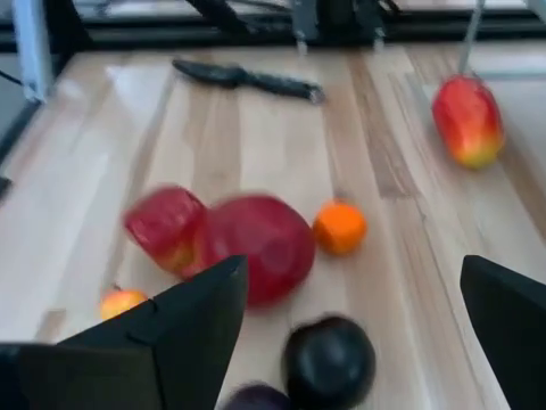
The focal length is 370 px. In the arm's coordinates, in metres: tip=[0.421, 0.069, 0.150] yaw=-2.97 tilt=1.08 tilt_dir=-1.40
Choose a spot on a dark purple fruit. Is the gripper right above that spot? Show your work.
Dark purple fruit: at (329, 357)
Where the gripper would land: (340, 391)
Error right in the picture ≈ -0.006 m
Error up in the picture ≈ 0.016 m
Picture right, in the arm's axes = (cos(yaw), sin(yaw)) = (cos(-2.97), sin(-2.97)) = (-0.985, -0.171)
Picture up, in the arm's axes = (-sin(yaw), cos(yaw)) = (0.171, -0.985)
Move = error right · picture right + error up · picture up = -0.006 · (-0.985, -0.171) + 0.016 · (0.171, -0.985) = (0.009, -0.015) m
Target = tip + move = (0.421, 0.069) + (0.009, -0.015) = (0.430, 0.054) m
Length of the move = √(0.009² + (-0.015)²) = 0.017 m
Lined up (within 0.02 m)? 0.017 < 0.02, so yes
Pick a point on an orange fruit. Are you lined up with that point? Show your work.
Orange fruit: at (339, 223)
Where the gripper would land: (340, 391)
Error right in the picture ≈ 0.003 m
Error up in the picture ≈ 0.122 m
Picture right, in the arm's axes = (cos(yaw), sin(yaw)) = (cos(-2.97), sin(-2.97)) = (-0.985, -0.171)
Picture up, in the arm's axes = (-sin(yaw), cos(yaw)) = (0.171, -0.985)
Move = error right · picture right + error up · picture up = 0.003 · (-0.985, -0.171) + 0.122 · (0.171, -0.985) = (0.018, -0.121) m
Target = tip + move = (0.421, 0.069) + (0.018, -0.121) = (0.439, -0.052) m
Length of the move = √(0.018² + (-0.121)²) = 0.122 m
Lined up (within 0.02 m)? 0.122 ≥ 0.02, so no
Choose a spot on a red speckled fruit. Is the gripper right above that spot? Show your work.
Red speckled fruit: at (465, 113)
Where the gripper would land: (340, 391)
Error right in the picture ≈ 0.126 m
Error up in the picture ≈ 0.241 m
Picture right, in the arm's axes = (cos(yaw), sin(yaw)) = (cos(-2.97), sin(-2.97)) = (-0.985, -0.171)
Picture up, in the arm's axes = (-sin(yaw), cos(yaw)) = (0.171, -0.985)
Move = error right · picture right + error up · picture up = 0.126 · (-0.985, -0.171) + 0.241 · (0.171, -0.985) = (-0.083, -0.259) m
Target = tip + move = (0.421, 0.069) + (-0.083, -0.259) = (0.338, -0.190) m
Length of the move = √((-0.083)² + (-0.259)²) = 0.272 m
Lined up (within 0.02 m)? 0.272 ≥ 0.02, so no
